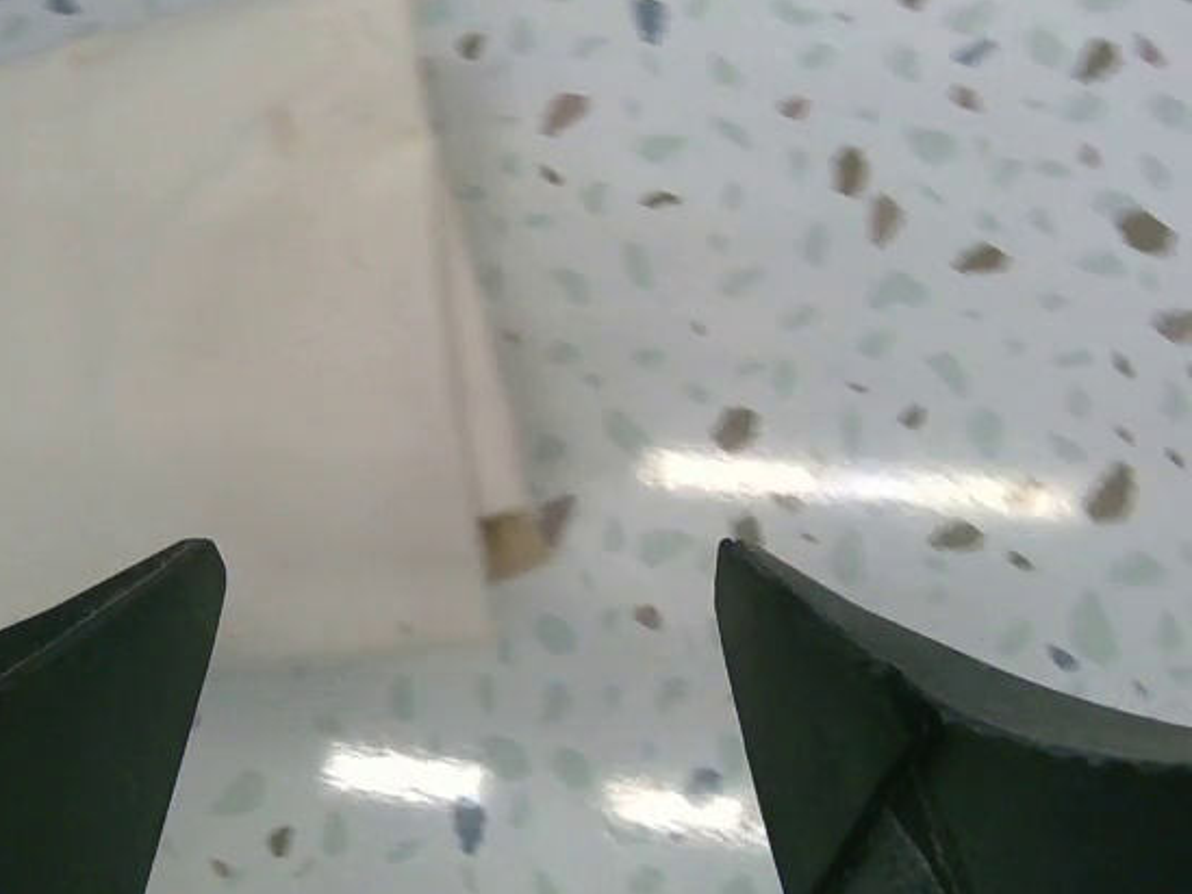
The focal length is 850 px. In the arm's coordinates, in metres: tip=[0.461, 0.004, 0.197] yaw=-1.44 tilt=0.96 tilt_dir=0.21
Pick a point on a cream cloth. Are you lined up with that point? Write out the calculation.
Cream cloth: at (137, 283)
Going straight down, the gripper lands at: (522, 541)
Error right in the picture ≈ -0.126 m
Error up in the picture ≈ 0.083 m
Picture right, in the arm's axes = (cos(yaw), sin(yaw)) = (cos(-1.44), sin(-1.44)) = (0.130, -0.991)
Picture up, in the arm's axes = (-sin(yaw), cos(yaw)) = (0.991, 0.130)
Move = error right * picture right + error up * picture up = -0.126 * (0.130, -0.991) + 0.083 * (0.991, 0.130) = (0.066, 0.136) m
Goal = tip + move = (0.461, 0.004) + (0.066, 0.136) = (0.527, 0.140) m
Distance to move = sqrt(0.066^2 + 0.136^2) = 0.151 m
Lined up (within 0.02 m)? 0.151 >= 0.02, so no
